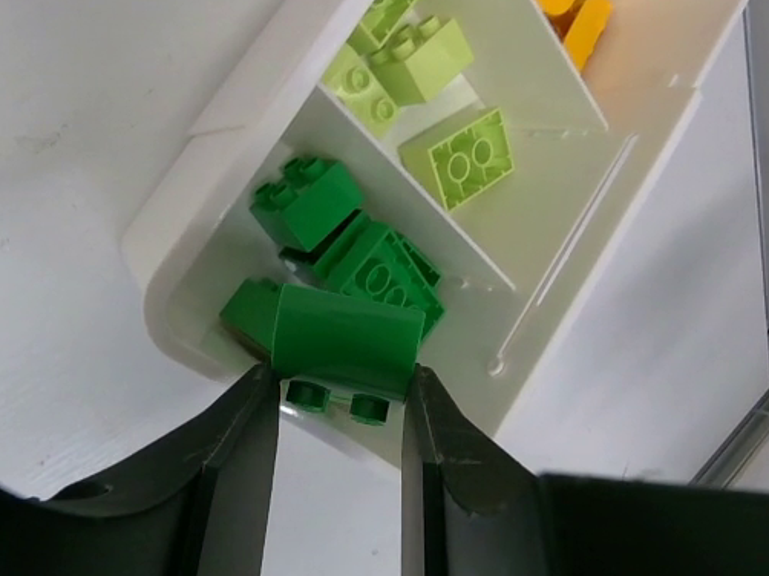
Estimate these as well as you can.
Prompt: Not the length, the width: how wide is the dark green lego located at (302, 207) in inches?
Response: 1.6 inches

Prompt: How far does the camera sit from the dark green lego located at (302, 207) in inches?
Response: 8.7 inches

Prompt: distance from the white divided tray located at (521, 253) to the dark green lego located at (302, 207) in inches?
Response: 3.9 inches

Prompt: What's the camera's distance to the white divided tray located at (521, 253) in inches?
Response: 10.2 inches

